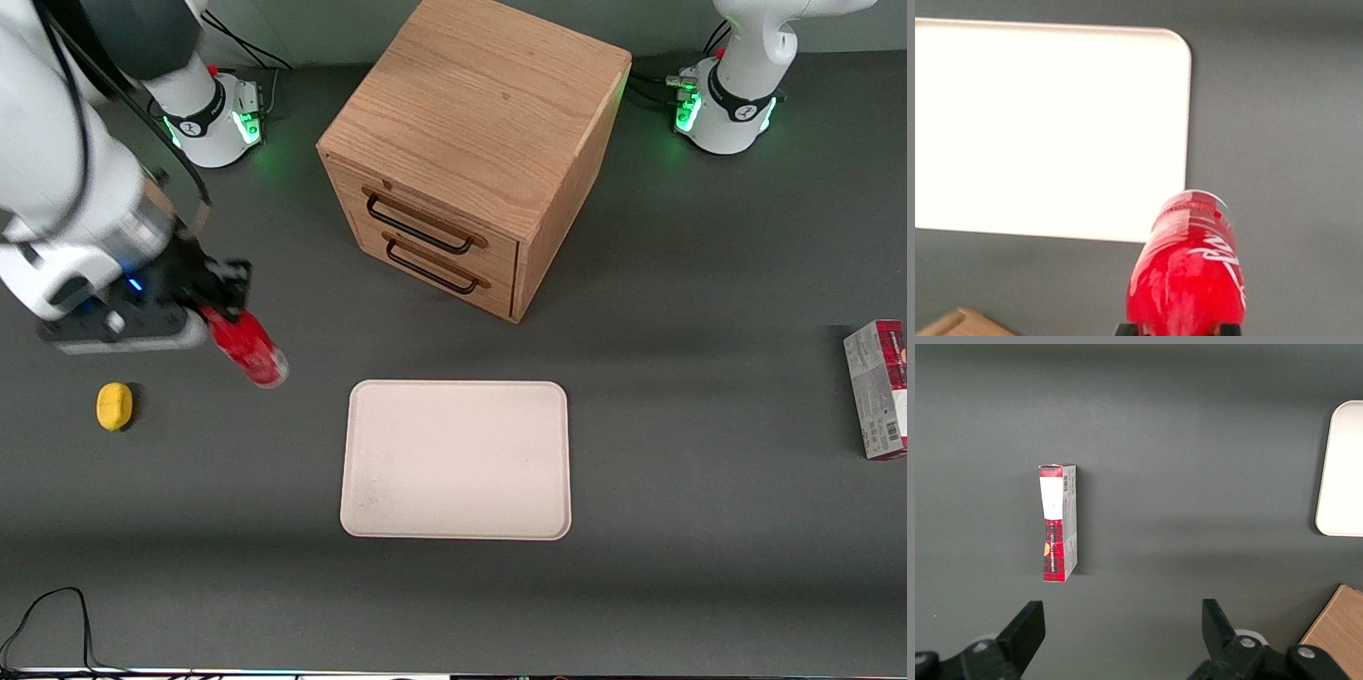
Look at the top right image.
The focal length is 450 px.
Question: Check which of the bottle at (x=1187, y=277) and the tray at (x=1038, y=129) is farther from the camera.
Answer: The tray is the farther one.

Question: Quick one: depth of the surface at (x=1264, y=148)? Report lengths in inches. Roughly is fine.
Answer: That's 22 in.

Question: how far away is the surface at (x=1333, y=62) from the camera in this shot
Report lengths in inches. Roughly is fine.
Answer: 22 in or so.

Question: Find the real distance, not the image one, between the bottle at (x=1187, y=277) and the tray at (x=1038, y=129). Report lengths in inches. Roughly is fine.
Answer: It's about 19 in.

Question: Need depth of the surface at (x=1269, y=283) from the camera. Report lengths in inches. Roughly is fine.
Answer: About 23 in from the camera.

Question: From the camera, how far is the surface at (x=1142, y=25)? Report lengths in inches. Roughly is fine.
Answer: It's 23 in away.

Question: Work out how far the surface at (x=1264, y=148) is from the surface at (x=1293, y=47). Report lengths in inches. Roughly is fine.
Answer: Roughly 5 in.

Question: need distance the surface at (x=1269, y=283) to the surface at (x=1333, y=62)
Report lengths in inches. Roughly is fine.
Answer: It's about 12 in.

